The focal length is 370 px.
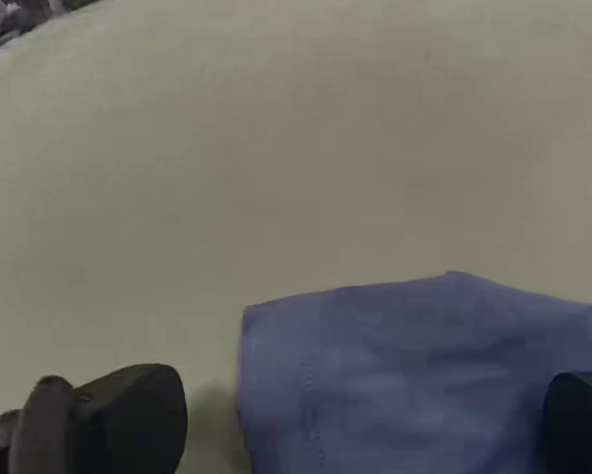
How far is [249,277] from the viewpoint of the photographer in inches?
5.14

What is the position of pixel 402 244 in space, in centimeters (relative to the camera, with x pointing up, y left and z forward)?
(-0.3, -3.7, 12.6)

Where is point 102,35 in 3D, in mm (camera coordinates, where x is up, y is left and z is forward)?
(239, 253, 377)

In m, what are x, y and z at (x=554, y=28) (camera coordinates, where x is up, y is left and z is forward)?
(0.168, -0.204, 0.211)

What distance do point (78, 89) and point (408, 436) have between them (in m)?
0.349

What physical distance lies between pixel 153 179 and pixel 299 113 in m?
0.082

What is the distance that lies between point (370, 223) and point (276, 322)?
50 millimetres

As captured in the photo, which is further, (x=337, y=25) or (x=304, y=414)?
(x=337, y=25)

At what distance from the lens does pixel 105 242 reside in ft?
0.513

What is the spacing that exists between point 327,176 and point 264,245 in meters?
0.041

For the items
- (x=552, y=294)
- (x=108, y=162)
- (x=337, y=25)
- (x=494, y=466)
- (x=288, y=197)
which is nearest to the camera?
(x=494, y=466)

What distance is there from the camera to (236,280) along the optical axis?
0.131 meters

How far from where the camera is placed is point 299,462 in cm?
8.7

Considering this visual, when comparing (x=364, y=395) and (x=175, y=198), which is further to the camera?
(x=175, y=198)

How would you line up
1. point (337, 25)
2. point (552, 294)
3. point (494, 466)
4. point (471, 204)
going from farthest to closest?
point (337, 25) → point (471, 204) → point (552, 294) → point (494, 466)

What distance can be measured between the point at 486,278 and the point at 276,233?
0.077m

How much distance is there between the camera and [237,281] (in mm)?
130

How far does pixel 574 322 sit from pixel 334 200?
0.098 m

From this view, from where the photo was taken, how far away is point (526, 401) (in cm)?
8.4

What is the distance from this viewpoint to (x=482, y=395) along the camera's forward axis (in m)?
0.086

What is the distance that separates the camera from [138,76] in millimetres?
262

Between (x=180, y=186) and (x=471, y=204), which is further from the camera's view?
(x=180, y=186)

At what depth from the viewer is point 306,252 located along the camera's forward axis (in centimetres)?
13.2
